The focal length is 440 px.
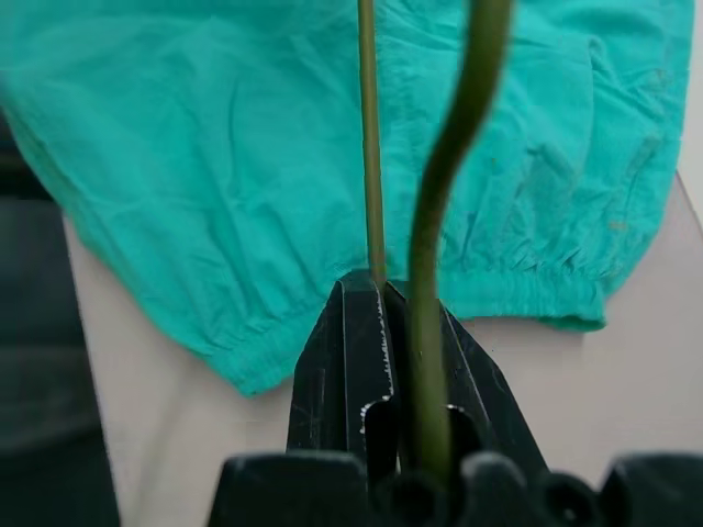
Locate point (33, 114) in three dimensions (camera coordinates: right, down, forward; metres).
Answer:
(-0.146, -0.068, 0.199)

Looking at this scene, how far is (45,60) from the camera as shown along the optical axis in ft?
0.691

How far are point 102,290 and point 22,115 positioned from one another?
0.288 ft

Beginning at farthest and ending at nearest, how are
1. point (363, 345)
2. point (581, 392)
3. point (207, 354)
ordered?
point (581, 392), point (207, 354), point (363, 345)

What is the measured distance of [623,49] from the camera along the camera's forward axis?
29.7 centimetres

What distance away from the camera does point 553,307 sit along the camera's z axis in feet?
0.753

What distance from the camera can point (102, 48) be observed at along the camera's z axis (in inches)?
8.67

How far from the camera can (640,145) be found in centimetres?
27.2

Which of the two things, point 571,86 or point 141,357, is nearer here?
point 141,357

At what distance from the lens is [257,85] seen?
0.752 ft

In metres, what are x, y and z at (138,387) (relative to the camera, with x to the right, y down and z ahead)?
(-0.093, 0.056, 0.191)

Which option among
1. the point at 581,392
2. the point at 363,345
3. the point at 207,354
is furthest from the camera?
the point at 581,392

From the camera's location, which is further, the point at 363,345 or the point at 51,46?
the point at 51,46

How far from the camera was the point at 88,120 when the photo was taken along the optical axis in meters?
0.205

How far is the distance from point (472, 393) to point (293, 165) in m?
0.170

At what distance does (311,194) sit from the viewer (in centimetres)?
20.6

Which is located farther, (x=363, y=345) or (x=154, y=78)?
(x=154, y=78)

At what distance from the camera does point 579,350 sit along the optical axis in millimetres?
241

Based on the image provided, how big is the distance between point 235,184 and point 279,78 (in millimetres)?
70

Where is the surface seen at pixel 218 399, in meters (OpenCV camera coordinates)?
(-0.059, 0.063, 0.196)

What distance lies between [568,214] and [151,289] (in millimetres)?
221

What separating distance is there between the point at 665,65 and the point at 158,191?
336 millimetres

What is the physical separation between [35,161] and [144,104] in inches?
2.20
